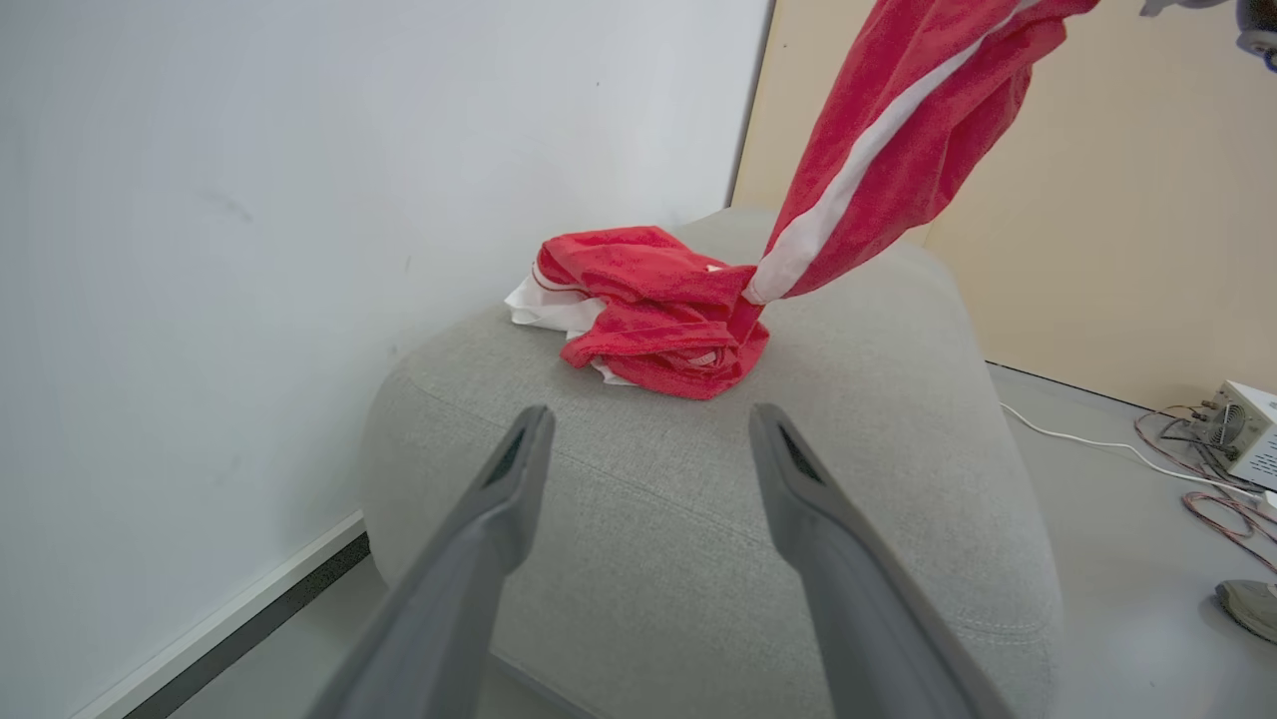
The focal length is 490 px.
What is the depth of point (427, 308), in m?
0.575
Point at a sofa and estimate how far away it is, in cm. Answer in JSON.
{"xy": [672, 566], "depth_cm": 30.8}
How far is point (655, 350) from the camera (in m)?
0.347
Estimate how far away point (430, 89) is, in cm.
47.7
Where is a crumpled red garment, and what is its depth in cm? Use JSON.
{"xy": [648, 310], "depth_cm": 35.9}
